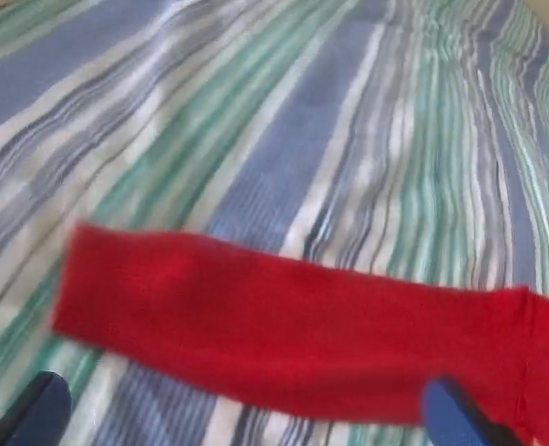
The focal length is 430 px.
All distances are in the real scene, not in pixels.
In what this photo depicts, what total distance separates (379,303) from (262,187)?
0.120 meters

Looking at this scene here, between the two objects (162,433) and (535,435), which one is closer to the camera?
(162,433)

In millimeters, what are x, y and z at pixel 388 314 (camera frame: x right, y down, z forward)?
(83, 65, 296)

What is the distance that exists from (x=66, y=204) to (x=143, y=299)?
73 millimetres

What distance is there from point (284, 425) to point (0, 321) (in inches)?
6.51

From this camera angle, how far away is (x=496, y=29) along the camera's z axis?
1.109 m

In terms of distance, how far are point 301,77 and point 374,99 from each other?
99 millimetres

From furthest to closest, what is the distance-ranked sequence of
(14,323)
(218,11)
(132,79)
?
(218,11), (132,79), (14,323)

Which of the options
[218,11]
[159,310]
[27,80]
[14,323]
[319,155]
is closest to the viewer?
[14,323]

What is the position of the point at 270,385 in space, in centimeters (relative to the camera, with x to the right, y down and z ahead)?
(-0.2, 9.2, 23.0)

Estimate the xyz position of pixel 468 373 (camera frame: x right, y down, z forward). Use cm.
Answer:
(15.9, 11.8, 30.4)

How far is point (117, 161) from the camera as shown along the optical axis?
25.9 cm

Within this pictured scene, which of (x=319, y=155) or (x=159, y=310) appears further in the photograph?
(x=319, y=155)

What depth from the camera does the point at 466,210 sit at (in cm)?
44.3

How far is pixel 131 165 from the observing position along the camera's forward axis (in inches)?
10.35

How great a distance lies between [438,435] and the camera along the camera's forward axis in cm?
9.2

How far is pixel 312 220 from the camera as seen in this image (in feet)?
1.038

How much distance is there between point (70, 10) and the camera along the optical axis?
0.313 metres

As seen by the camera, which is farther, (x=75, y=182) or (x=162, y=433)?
(x=75, y=182)

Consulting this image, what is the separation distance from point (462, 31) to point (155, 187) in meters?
1.013

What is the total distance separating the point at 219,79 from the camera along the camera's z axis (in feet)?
1.160

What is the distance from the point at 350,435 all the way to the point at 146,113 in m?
0.259

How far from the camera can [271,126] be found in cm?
35.2
